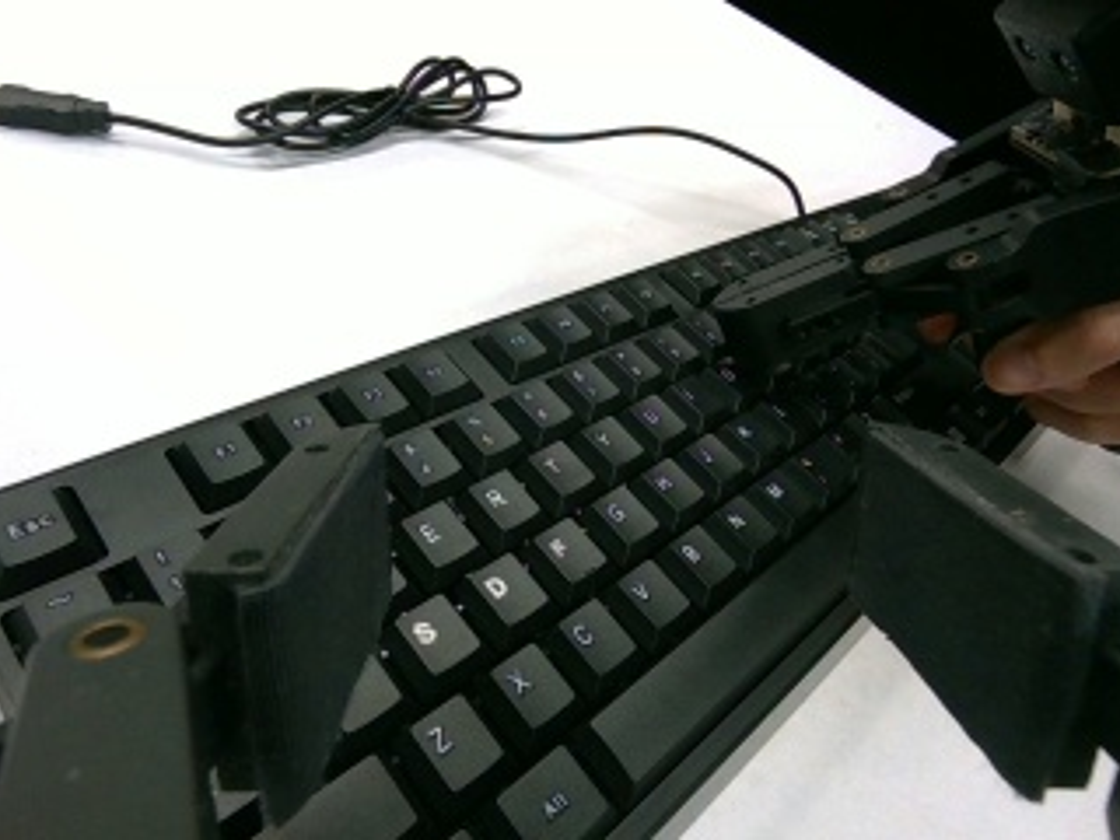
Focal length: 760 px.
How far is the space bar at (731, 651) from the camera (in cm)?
17.0
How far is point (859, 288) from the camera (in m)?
0.216
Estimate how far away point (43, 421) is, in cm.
18.2
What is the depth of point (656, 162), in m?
0.379
